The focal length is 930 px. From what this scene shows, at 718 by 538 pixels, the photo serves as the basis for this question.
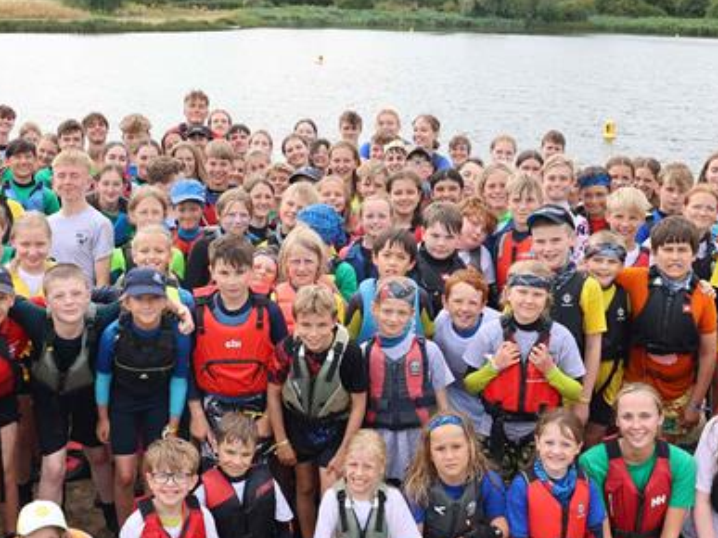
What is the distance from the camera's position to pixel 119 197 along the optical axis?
783cm

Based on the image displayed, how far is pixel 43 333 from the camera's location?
5.21 metres

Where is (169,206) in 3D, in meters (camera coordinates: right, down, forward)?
(-1.48, -0.49, 7.21)

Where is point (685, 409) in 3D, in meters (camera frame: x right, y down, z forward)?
(2.09, 0.92, 6.32)

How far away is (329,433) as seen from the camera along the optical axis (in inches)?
213

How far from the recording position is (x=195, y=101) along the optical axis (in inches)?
447

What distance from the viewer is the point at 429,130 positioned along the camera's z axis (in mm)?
10667

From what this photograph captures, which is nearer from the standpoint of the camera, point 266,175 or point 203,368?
point 203,368

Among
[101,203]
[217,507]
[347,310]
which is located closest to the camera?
[217,507]

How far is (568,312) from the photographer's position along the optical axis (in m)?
5.86

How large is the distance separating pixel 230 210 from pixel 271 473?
2.33 m

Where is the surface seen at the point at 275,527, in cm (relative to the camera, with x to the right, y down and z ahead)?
(-45, 142, 501)

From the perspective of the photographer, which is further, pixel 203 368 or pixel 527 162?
pixel 527 162

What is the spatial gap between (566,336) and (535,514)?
1.13 meters

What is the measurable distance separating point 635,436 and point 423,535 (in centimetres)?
123

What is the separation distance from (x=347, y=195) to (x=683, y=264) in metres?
2.98

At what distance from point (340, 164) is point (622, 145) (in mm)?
21495

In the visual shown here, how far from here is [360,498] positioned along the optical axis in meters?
4.89

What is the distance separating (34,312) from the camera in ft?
17.1

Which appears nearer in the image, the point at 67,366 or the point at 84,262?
the point at 67,366

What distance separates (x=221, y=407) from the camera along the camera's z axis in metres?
5.40

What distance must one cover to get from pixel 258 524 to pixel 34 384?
159cm

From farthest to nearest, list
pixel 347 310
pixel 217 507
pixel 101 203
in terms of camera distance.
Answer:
1. pixel 101 203
2. pixel 347 310
3. pixel 217 507
